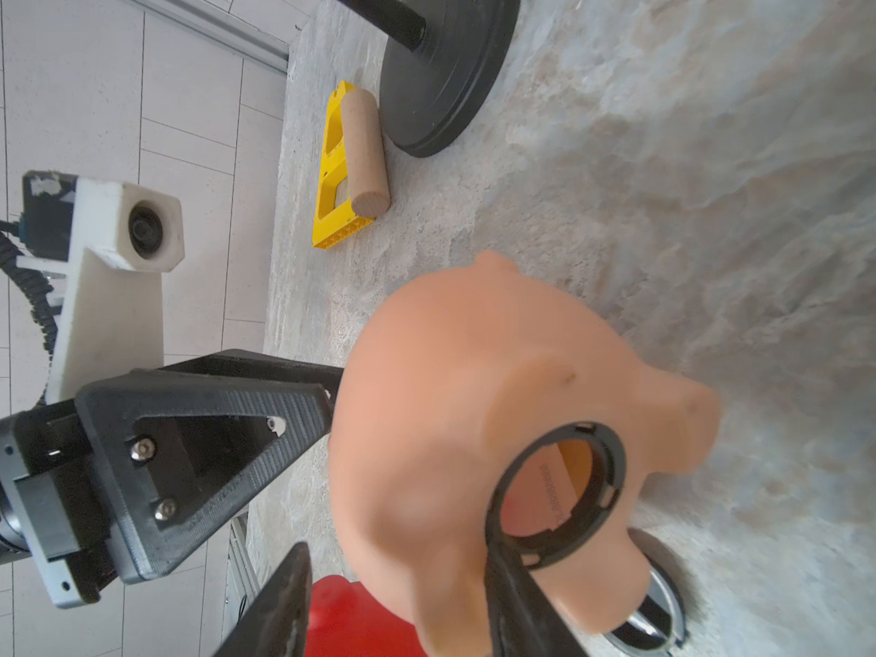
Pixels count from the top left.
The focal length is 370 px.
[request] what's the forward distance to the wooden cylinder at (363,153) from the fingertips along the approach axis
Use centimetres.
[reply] approximately 25.2 cm
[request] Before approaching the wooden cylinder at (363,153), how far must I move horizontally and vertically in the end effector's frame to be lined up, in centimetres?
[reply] left: 2.9 cm, up: 8.6 cm
